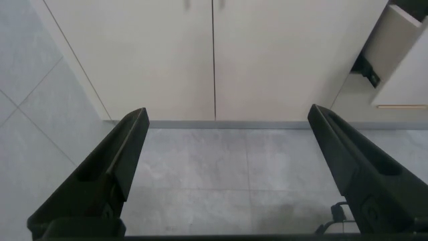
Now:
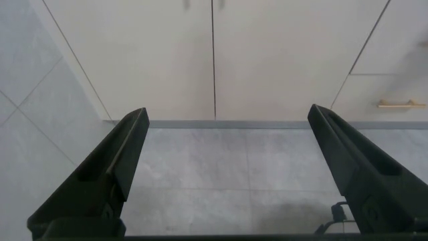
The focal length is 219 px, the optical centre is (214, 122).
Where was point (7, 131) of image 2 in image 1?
[7, 131]
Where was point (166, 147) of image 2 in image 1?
[166, 147]
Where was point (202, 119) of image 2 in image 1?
[202, 119]
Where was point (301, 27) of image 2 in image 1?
[302, 27]
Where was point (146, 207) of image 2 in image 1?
[145, 207]
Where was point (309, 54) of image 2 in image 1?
[309, 54]
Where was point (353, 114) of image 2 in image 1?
[353, 114]
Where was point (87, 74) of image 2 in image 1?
[88, 74]
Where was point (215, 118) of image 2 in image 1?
[214, 119]
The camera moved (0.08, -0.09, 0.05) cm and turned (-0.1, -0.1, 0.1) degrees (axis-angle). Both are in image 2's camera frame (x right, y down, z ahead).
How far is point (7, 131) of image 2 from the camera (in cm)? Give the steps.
Same point in image 1: (7, 131)
Lens distortion: small
Without the rotation = (7, 131) rotated by (0.1, 0.1, -0.1) degrees = (8, 131)
Shift in x = 8 - 7 = 1 px, too small to triangulate
Depth by eye ≈ 50.8 cm
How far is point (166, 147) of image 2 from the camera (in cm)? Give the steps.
Same point in image 1: (166, 147)
Lens distortion: small
Without the rotation = (166, 147) rotated by (0.1, 0.1, -0.1) degrees = (166, 147)
Shift in x = 166 - 166 = 0 px, too small to triangulate
Depth by eye ≈ 98.2 cm
